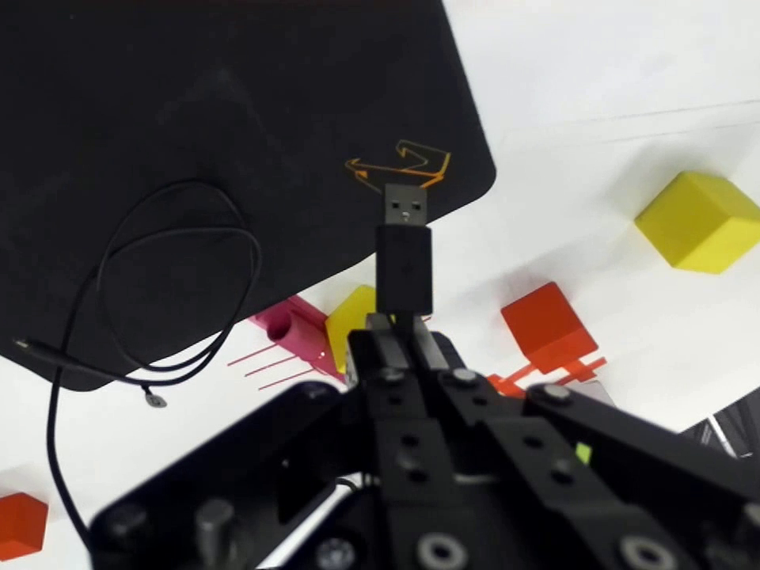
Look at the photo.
How wide do my fingers need to spread to hold the yellow block @ (704, 222) in millimetres? Just the number. Answer: 68
I want to know how far the yellow block @ (704, 222) is from the camera. Give it in millimetres. Just the number. Answer: 386
